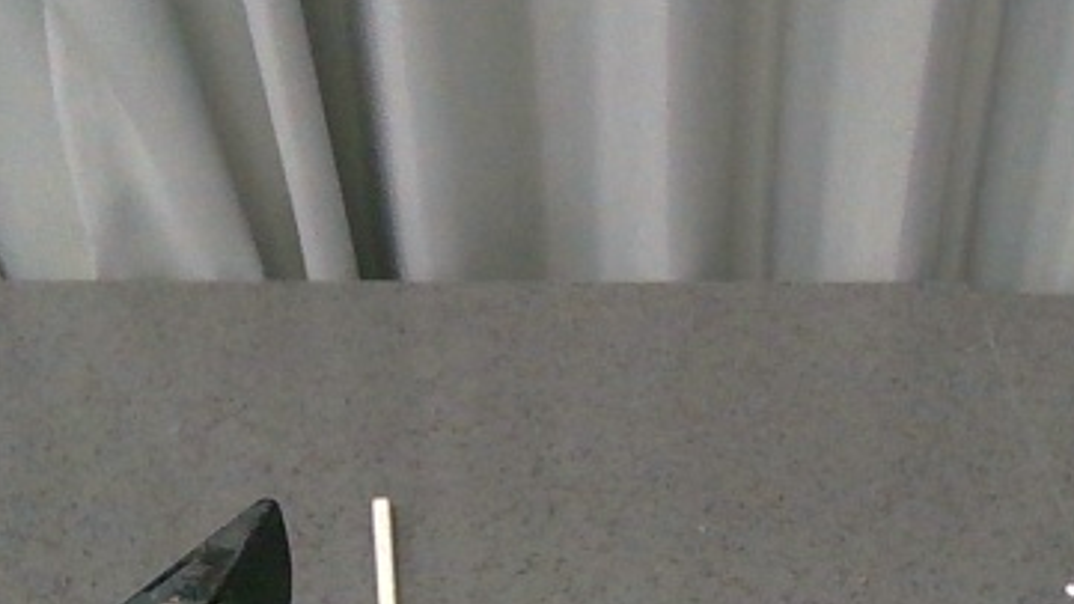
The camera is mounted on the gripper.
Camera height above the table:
14.0 inches
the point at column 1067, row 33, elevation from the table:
5.5 inches
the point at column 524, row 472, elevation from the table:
0.0 inches
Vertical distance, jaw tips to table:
11.3 inches
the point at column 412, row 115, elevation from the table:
4.0 inches
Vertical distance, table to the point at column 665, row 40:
5.7 inches
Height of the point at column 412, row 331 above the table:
0.0 inches
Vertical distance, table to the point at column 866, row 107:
4.1 inches
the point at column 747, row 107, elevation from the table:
3.5 inches
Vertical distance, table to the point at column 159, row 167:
3.1 inches
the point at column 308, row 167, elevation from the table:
2.9 inches
